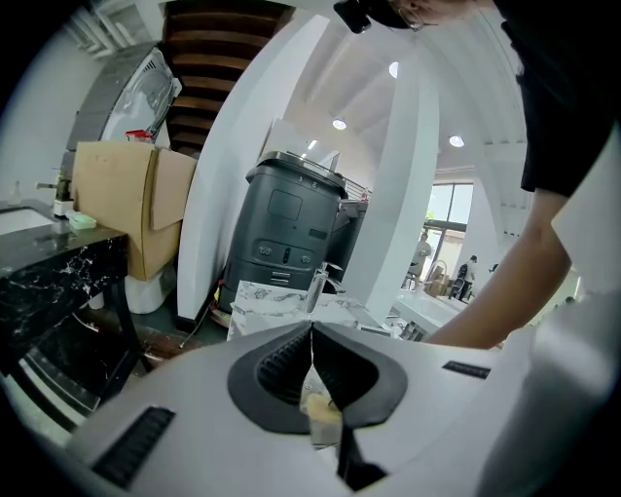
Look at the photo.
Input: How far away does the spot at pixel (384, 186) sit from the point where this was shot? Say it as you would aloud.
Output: Twenty-seven inches.
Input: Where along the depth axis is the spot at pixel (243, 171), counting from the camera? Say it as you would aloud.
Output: Forty inches.
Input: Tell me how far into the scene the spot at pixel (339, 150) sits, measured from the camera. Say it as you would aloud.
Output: One hundred seventy-eight inches.
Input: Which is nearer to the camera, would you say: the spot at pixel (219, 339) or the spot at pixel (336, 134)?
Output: The spot at pixel (219, 339).
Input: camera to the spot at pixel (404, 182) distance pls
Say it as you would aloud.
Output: Twenty-two inches.
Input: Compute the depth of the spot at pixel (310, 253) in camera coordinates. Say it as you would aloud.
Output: Thirty-three inches.
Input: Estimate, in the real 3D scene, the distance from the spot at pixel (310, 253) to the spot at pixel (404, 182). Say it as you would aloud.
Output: Twenty-three inches.
